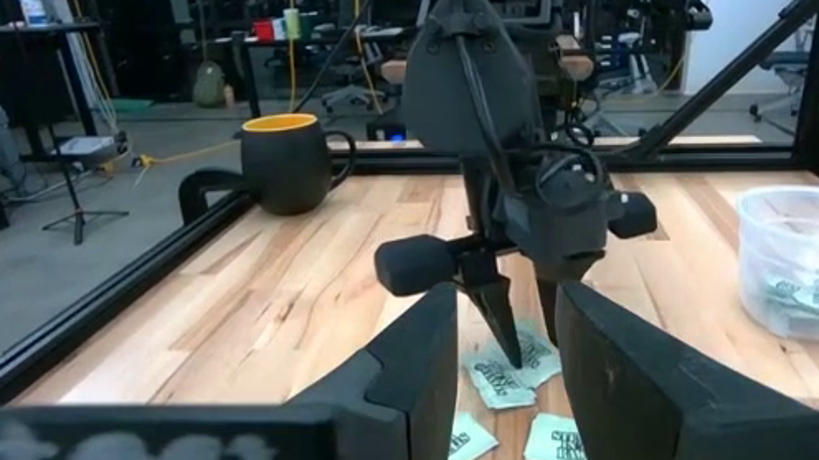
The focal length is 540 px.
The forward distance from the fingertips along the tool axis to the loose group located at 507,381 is 196 millimetres.
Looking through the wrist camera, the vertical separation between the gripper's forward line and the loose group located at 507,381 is 169 millimetres down.
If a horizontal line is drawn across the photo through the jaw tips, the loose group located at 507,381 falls below it.
